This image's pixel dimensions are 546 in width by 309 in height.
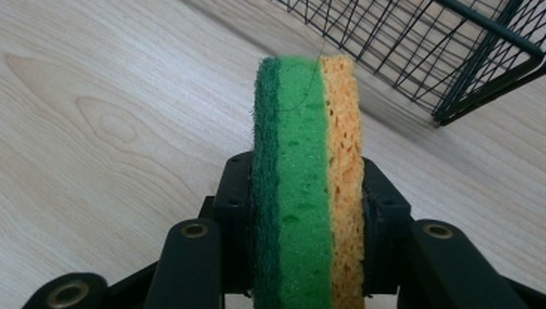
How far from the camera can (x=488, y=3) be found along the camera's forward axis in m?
0.198

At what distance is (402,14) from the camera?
0.648 ft

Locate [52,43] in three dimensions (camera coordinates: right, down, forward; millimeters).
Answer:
(-138, -69, 200)

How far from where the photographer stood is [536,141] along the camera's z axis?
181 millimetres

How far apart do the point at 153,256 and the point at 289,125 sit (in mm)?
135

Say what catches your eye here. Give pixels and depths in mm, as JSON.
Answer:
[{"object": "green-and-yellow scouring sponge", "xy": [308, 195], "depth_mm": 71}]

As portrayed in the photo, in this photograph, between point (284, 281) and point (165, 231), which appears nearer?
point (284, 281)

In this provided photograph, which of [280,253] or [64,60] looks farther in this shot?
[64,60]

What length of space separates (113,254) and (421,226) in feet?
0.526

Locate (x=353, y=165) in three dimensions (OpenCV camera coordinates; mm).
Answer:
(18, 3, 74)

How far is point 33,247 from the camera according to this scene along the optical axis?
175 mm

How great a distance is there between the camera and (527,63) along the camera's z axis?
11.1 cm

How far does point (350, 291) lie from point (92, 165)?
0.166 metres

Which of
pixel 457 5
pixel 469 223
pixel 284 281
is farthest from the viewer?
pixel 469 223

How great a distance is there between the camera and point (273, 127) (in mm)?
74

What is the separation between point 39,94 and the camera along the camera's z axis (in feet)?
0.633

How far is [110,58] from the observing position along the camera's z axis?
0.646 feet

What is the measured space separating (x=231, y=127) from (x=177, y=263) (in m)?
0.131
